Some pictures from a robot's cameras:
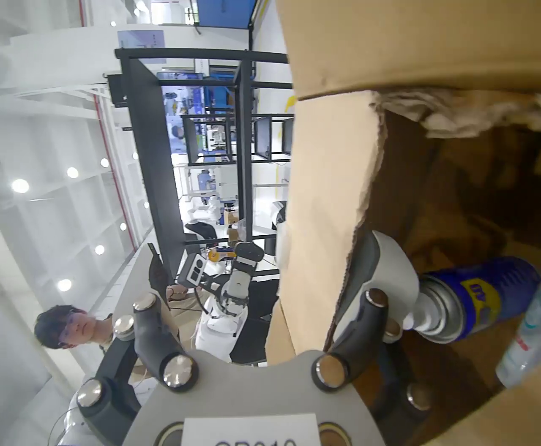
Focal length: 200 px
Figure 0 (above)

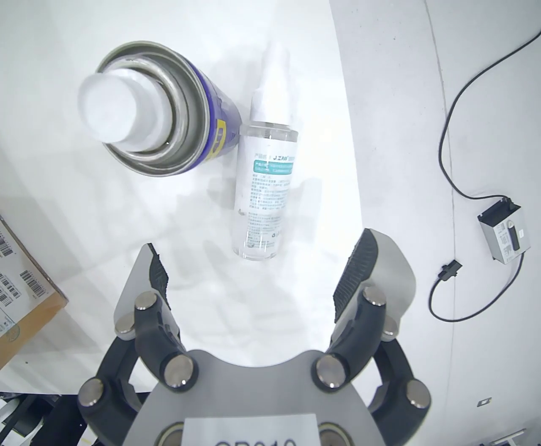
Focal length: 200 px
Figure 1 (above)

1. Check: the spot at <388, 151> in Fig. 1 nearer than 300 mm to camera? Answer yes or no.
no
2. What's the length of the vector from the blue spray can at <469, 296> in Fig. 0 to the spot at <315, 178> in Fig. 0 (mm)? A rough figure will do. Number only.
112
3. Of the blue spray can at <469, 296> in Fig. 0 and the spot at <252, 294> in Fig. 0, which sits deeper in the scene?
spot at <252, 294> in Fig. 0
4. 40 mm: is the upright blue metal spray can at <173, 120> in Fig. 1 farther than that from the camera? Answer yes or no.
yes
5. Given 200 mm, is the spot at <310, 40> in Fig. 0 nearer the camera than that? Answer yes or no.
yes
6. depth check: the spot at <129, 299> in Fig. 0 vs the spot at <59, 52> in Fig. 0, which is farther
spot at <59, 52> in Fig. 0
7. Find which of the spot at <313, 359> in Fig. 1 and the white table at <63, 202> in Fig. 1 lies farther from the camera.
white table at <63, 202> in Fig. 1
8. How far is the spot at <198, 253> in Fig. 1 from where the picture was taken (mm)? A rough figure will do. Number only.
204
